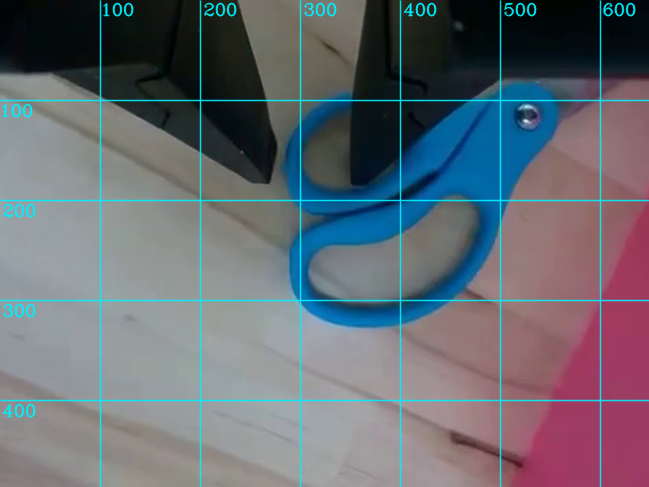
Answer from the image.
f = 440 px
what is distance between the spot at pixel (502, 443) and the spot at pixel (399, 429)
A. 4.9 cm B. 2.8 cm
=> B. 2.8 cm
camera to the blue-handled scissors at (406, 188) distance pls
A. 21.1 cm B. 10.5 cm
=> B. 10.5 cm
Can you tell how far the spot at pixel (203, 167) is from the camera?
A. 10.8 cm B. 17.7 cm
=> A. 10.8 cm
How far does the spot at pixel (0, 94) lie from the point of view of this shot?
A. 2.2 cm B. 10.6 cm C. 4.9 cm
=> B. 10.6 cm
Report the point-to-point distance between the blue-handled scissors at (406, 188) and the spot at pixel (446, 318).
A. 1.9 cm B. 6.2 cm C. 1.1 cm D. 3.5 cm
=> D. 3.5 cm
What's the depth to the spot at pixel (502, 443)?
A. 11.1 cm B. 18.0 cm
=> A. 11.1 cm
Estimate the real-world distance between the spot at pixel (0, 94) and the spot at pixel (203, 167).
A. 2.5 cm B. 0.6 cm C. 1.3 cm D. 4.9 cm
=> D. 4.9 cm
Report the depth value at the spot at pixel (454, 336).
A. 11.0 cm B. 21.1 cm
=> A. 11.0 cm
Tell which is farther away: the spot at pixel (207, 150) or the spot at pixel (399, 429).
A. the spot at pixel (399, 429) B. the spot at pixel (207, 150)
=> A. the spot at pixel (399, 429)
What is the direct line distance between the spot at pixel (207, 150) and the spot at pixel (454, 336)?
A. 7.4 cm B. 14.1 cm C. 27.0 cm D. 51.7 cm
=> A. 7.4 cm
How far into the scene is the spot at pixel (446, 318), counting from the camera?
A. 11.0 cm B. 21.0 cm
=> A. 11.0 cm
